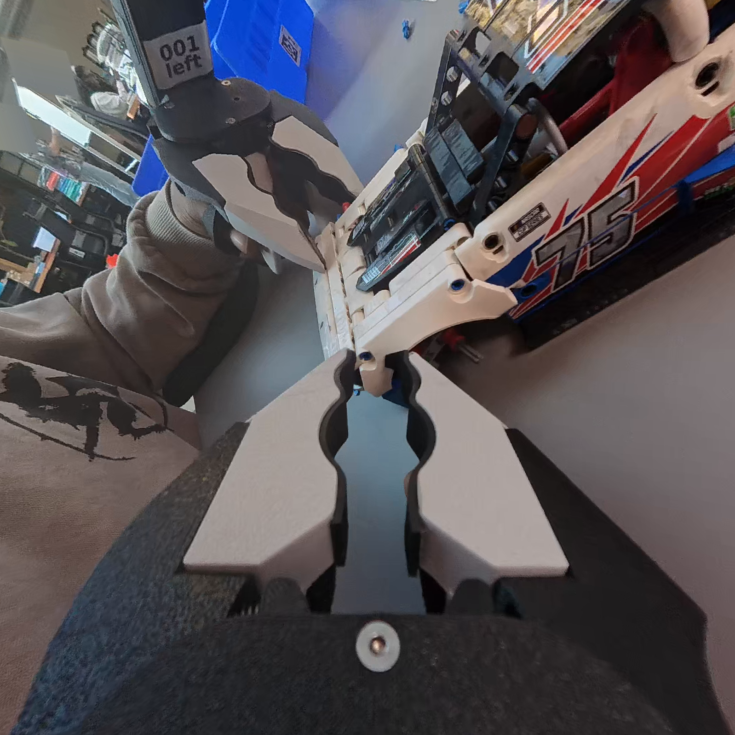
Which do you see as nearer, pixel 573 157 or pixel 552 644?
pixel 552 644

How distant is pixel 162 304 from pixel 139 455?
5.51 inches

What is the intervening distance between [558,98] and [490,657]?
0.462 feet

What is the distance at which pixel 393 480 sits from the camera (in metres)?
0.180

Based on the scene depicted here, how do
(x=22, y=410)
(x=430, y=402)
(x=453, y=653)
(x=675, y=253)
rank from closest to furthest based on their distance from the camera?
(x=453, y=653) < (x=430, y=402) < (x=675, y=253) < (x=22, y=410)

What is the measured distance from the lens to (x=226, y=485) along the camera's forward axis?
0.254 ft

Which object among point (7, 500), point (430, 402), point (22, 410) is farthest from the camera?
point (22, 410)

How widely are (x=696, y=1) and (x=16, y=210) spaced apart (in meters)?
5.605

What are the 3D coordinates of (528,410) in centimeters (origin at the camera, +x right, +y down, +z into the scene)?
(6.5, 1.8, 14.5)

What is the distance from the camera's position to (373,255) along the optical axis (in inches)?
6.72

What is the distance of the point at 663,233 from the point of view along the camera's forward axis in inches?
4.97

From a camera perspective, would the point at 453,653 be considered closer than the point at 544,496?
Yes

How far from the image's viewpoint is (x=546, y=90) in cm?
10.9

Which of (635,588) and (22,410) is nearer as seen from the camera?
(635,588)

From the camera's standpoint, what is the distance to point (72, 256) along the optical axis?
380.0cm

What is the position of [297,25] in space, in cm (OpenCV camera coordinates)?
(-8.5, -42.1, 48.6)

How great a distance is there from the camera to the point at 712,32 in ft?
0.314

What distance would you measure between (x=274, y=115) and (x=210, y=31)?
17.64 inches

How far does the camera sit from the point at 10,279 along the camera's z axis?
3.745m

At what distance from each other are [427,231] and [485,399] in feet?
0.242

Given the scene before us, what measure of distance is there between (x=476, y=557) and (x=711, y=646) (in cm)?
8.6

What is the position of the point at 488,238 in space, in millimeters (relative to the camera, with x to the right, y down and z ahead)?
(41, -43, 125)

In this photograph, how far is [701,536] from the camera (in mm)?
98
